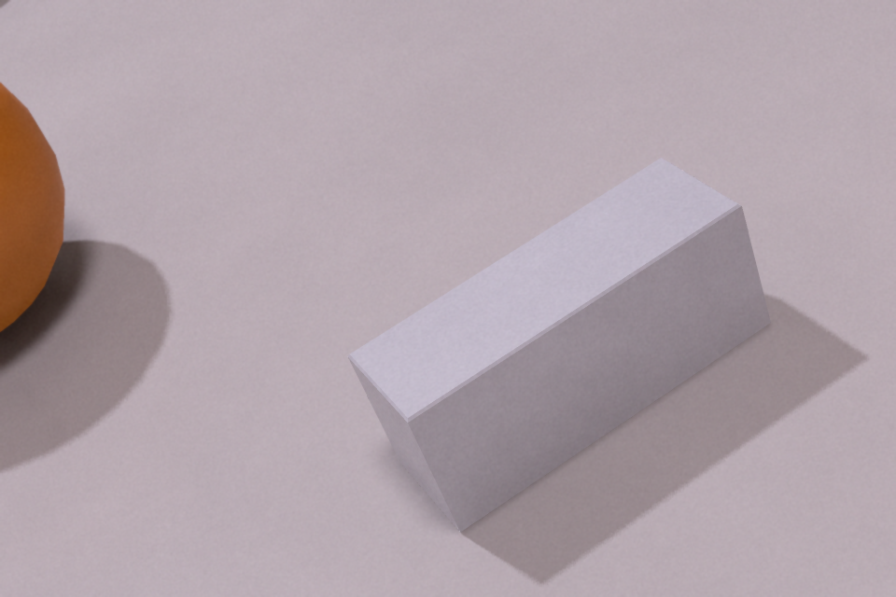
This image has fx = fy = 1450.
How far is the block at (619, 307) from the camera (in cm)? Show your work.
True size ≈ 7.5 cm
Opposite edges: (394, 449), (747, 227)
Size in the image = √((747 − 394)² + (449 − 227)²) = 417 px
Distance from the camera = focal length × true size / size in the image = 1450 × 7.5 / 417 = 26.1 cm
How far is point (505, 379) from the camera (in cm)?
24.7
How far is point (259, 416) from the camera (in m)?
0.301
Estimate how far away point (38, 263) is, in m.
0.339
